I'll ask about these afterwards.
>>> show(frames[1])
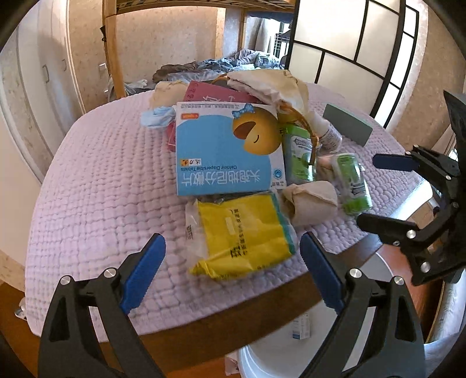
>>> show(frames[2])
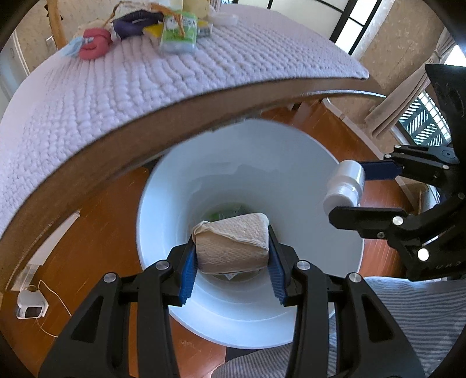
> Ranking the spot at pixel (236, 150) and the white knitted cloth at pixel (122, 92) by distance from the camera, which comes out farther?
the spot at pixel (236, 150)
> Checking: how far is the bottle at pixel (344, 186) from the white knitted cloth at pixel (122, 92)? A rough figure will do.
0.17 meters
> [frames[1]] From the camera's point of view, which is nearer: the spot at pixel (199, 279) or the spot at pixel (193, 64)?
the spot at pixel (199, 279)
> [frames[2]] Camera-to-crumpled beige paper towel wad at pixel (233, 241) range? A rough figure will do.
0.09 meters
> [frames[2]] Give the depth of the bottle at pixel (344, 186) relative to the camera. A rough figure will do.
0.10 meters
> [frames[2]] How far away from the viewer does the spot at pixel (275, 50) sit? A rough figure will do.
0.16 meters
